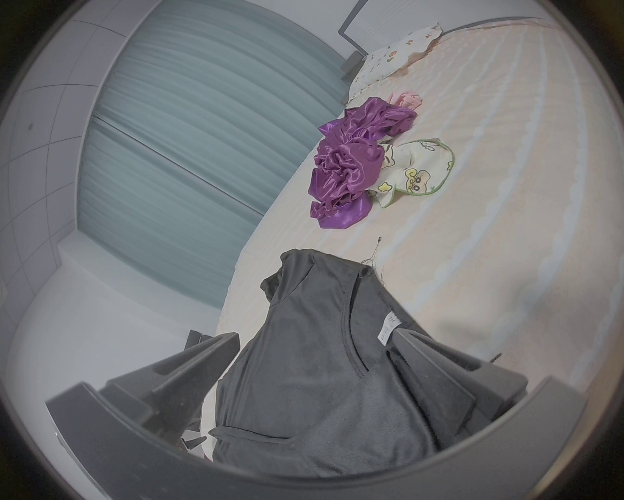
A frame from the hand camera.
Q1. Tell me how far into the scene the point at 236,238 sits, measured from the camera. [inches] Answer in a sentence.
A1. Seen from the camera, the point at 236,238 lies at a depth of 69.2 in.

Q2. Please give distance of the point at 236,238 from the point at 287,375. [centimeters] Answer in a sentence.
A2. The estimated distance from the point at 287,375 to the point at 236,238 is 175.1 cm.

